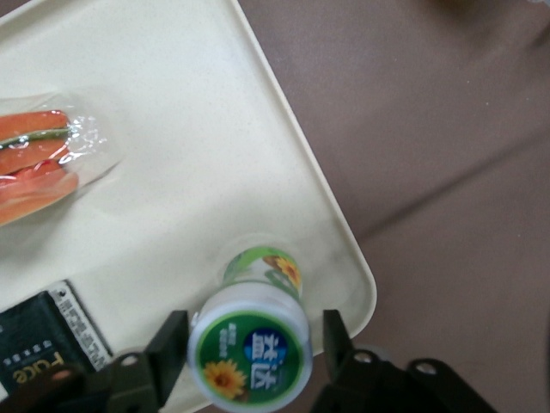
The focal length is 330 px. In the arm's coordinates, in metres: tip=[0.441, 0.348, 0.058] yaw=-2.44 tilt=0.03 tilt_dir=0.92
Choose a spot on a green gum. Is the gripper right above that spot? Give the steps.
Green gum: pixel (254, 342)
Spot straight below the gripper: (258, 320)
Error right in the image ≈ 0.001 m
Error up in the image ≈ 0.001 m
Image right, in the arm's axes = (cos(yaw), sin(yaw)) = (cos(-2.44), sin(-2.44)) = (-0.764, -0.645)
Image up, in the arm's axes = (-sin(yaw), cos(yaw)) = (0.645, -0.764)
Move = error right × image right + error up × image up = 0.001 × (-0.764, -0.645) + 0.001 × (0.645, -0.764) = (0.000, -0.001) m
Target = tip + move = (0.441, 0.348) + (0.000, -0.001) = (0.441, 0.347) m
Distance to move = √(0.000² + (-0.001)²) = 0.001 m
Lined up (within 0.02 m)? 0.001 < 0.02, so yes
